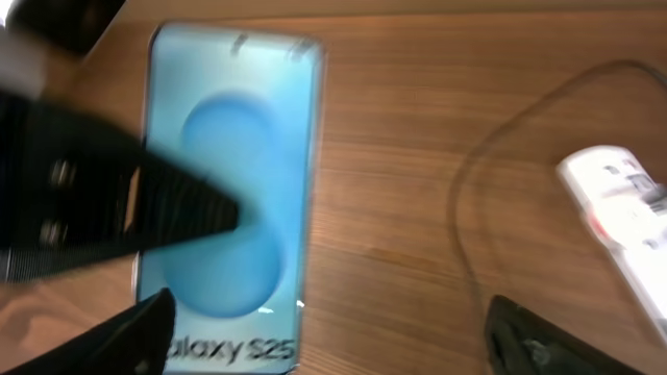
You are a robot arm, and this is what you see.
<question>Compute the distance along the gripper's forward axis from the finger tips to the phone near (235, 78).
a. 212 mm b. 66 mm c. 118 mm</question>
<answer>b</answer>
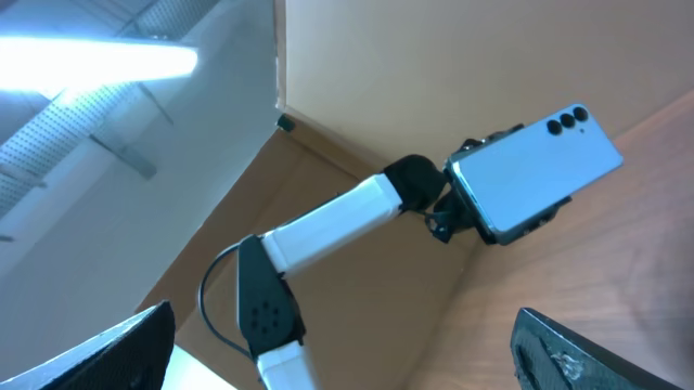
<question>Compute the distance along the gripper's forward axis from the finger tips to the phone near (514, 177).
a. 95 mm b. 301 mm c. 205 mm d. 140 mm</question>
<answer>c</answer>
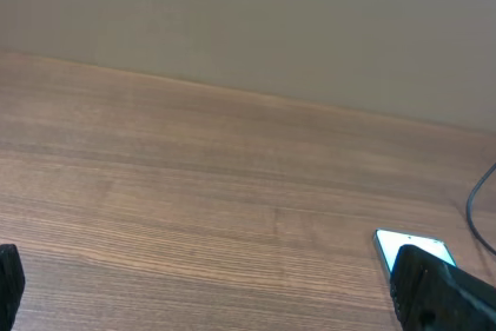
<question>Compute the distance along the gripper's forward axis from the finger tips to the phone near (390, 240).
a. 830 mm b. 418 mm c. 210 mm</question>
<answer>c</answer>
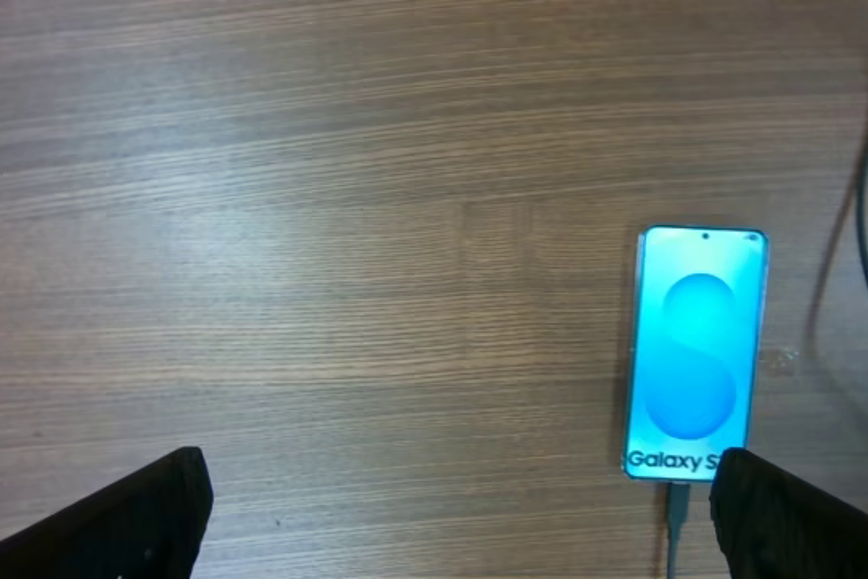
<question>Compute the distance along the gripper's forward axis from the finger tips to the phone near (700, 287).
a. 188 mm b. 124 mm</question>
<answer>a</answer>
